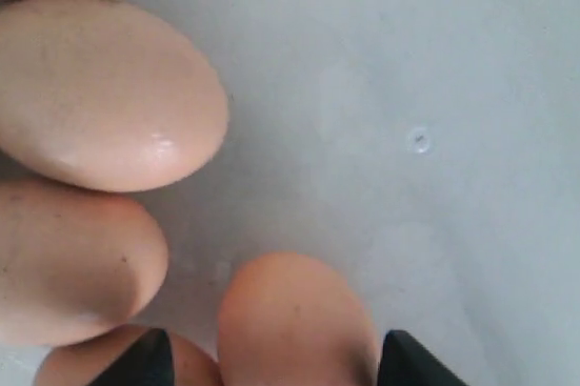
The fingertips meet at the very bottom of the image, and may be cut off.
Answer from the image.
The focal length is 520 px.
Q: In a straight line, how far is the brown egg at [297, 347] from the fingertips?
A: around 0.007 m
